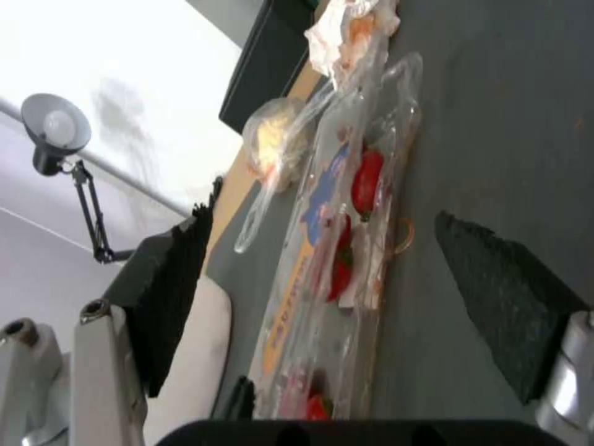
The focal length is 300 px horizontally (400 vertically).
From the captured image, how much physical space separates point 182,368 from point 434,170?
0.984 ft

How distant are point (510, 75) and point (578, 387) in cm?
13.9

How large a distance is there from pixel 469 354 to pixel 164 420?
322 millimetres

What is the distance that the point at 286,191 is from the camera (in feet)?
1.293

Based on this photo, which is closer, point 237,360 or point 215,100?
point 237,360

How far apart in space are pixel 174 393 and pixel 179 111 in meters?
0.632

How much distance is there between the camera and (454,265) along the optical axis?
115mm

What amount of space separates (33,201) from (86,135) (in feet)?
1.678

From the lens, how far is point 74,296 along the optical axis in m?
1.054

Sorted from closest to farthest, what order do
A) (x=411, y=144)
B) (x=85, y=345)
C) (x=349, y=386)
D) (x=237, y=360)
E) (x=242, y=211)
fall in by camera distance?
1. (x=85, y=345)
2. (x=349, y=386)
3. (x=411, y=144)
4. (x=237, y=360)
5. (x=242, y=211)

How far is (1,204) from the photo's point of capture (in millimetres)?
1029

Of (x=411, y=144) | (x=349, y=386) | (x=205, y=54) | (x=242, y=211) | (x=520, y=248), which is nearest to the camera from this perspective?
(x=520, y=248)

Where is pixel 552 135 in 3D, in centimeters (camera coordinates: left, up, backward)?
(-11.5, 2.9, -13.5)

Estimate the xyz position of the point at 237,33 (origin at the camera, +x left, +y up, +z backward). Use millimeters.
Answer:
(146, 336, -712)

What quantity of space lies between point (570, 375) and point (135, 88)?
0.916m

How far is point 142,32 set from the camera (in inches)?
27.26

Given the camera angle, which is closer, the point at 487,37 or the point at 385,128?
the point at 487,37

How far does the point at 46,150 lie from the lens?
680 millimetres

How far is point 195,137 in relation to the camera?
0.860 meters

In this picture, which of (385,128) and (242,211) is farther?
(242,211)

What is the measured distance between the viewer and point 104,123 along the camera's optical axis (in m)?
0.865

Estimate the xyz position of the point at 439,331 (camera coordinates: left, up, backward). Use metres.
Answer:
(-0.072, -0.042, -0.153)

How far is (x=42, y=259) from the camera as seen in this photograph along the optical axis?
1.046 m
